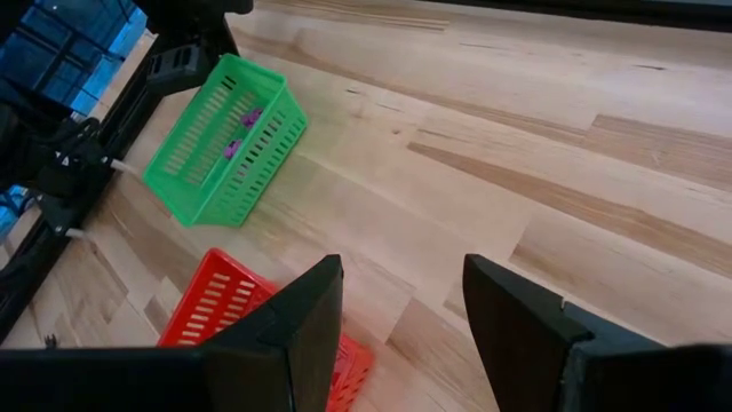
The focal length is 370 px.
Operator: What's the depth to the green basket at pixel (195,167)?
A: 851 mm B: 390 mm C: 1854 mm D: 4042 mm
Robot: B: 390 mm
Operator: Compute the norm of the vector from the green basket at pixel (195,167) to the red basket at pixel (227,292).
A: 563 mm B: 299 mm C: 1057 mm D: 159 mm
Robot: D: 159 mm
Operator: I'm curious how wide the green basket at pixel (195,167) is.
A: 92 mm B: 154 mm
Robot: B: 154 mm
